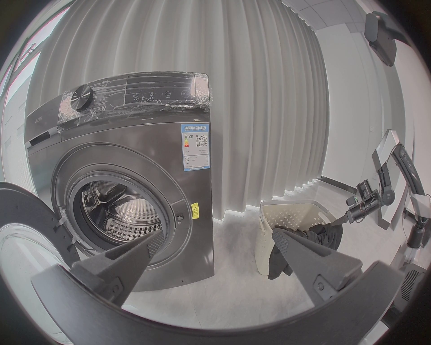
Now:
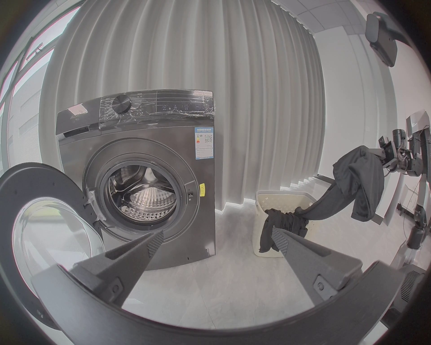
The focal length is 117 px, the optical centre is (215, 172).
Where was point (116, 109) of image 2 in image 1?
[74, 106]
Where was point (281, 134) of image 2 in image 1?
[286, 134]
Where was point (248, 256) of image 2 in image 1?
[252, 276]
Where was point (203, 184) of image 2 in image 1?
[195, 204]
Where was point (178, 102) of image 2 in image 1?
[155, 88]
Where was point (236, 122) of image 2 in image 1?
[238, 121]
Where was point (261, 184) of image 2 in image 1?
[264, 190]
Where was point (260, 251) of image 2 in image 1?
[270, 277]
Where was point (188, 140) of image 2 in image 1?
[172, 144]
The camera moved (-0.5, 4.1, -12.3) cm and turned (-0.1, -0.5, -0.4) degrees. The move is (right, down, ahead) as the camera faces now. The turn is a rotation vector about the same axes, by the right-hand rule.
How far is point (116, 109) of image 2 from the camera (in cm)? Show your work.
In image 1: (74, 106)
Lens distortion: too large to triangulate
Depth ≈ 24.6 cm
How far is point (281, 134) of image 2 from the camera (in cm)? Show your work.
In image 1: (286, 134)
Lens distortion: too large to triangulate
Depth ≈ 110.8 cm
